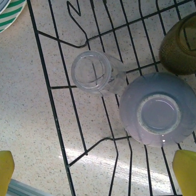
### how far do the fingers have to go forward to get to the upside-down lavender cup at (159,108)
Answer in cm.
10.3 centimeters

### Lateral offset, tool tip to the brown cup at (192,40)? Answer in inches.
right 6.1 inches

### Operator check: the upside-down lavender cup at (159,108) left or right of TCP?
right

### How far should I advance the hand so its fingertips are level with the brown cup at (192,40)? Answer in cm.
19.3 centimeters

